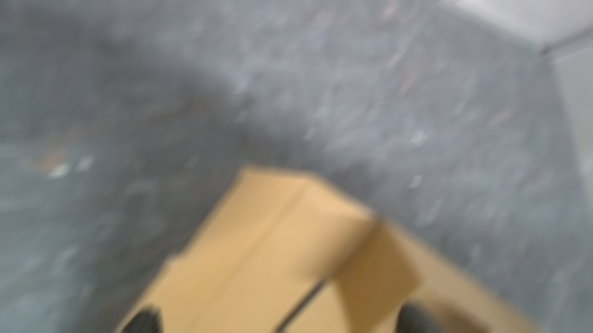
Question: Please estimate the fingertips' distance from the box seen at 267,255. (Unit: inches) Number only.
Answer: 4.2

